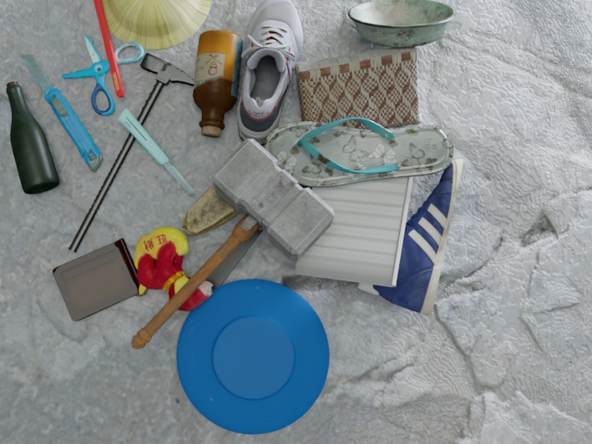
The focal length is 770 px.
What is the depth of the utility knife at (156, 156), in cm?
116.1
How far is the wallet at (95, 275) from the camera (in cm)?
114.4
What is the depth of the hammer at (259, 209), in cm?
105.5
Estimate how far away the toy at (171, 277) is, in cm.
112.0
